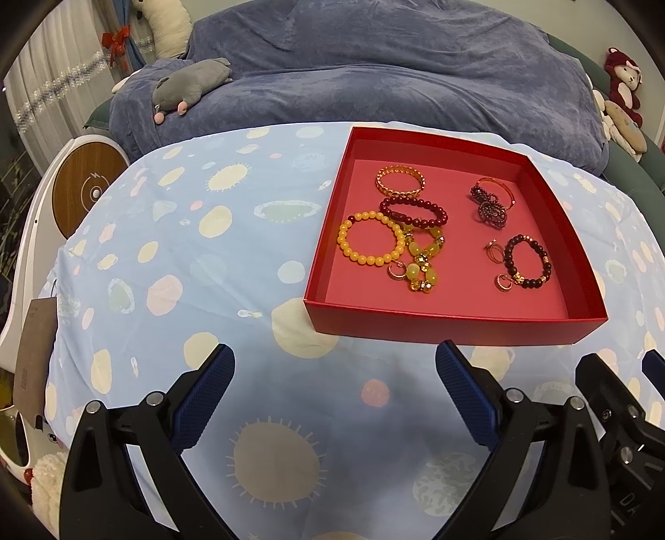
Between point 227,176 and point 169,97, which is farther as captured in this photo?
point 169,97

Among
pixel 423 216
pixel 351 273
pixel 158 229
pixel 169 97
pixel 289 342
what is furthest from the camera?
pixel 169 97

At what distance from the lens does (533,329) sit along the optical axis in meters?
0.131

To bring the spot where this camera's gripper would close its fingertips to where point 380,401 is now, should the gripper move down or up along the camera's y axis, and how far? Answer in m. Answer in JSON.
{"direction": "down", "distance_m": 0.053}

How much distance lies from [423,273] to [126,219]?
1.369ft

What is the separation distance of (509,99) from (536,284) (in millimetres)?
946

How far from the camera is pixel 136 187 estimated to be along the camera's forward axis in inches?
13.80

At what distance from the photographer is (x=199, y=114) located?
0.741m

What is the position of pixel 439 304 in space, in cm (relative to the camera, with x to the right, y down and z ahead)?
(8.4, 2.7, 18.9)

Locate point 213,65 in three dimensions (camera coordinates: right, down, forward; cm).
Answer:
(-55.3, -94.7, 80.2)

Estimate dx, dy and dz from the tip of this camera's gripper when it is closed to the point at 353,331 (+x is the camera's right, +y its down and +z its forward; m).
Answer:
(0.014, 0.007, 0.038)

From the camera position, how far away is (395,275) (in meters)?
0.202

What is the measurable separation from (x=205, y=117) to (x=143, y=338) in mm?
890

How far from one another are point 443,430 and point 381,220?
18.9 cm

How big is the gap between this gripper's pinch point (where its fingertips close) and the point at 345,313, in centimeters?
2.0

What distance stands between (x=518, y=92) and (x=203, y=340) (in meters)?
1.352

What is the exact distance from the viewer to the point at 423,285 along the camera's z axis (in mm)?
191

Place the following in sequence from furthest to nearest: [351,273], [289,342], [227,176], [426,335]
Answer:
[227,176] → [351,273] → [289,342] → [426,335]

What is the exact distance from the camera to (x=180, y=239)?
0.255 meters

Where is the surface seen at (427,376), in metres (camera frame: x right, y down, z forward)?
(0.065, 0.074, 0.158)

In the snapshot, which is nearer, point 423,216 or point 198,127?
point 423,216

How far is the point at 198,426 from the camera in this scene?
64 mm

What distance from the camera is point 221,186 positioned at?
1.006ft

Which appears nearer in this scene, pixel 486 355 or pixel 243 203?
pixel 486 355

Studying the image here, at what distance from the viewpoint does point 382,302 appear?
19.4cm

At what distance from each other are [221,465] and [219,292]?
0.144 m

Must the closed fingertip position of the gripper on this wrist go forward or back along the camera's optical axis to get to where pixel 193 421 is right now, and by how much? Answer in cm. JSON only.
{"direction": "back", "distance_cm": 6.9}
